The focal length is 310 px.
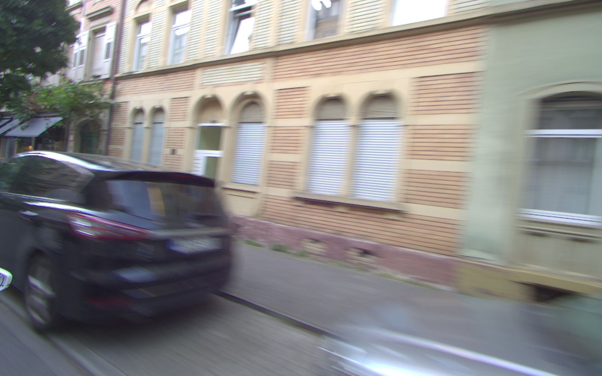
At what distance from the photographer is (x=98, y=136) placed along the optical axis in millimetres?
11415

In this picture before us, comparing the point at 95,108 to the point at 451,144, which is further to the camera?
the point at 95,108

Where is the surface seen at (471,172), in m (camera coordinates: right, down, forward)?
(2.92, -0.40, 5.34)

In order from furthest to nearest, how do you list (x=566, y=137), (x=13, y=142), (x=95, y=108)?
1. (x=13, y=142)
2. (x=95, y=108)
3. (x=566, y=137)

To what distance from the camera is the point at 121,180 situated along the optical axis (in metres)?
2.73

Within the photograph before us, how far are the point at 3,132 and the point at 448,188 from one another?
19908mm

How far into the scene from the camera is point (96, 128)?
11275 mm

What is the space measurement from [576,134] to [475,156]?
1.41 m

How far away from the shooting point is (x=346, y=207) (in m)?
6.46

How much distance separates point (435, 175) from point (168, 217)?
4607 millimetres

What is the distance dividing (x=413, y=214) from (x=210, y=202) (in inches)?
153

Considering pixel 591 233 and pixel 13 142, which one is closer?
pixel 591 233

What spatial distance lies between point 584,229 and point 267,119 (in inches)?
253

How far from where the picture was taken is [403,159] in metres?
5.94

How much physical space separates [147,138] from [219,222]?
8.48 m

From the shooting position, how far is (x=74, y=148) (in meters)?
12.7

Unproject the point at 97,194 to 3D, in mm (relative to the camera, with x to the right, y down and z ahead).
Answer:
(-1754, -19, 2649)

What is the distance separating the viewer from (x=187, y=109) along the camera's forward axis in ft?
30.5

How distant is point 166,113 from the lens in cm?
976

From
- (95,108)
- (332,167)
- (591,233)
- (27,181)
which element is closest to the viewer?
(27,181)

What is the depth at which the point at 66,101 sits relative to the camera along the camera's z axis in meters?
10.4

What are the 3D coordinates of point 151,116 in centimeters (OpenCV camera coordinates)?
(-501, -257, 1032)

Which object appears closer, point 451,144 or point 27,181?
point 27,181
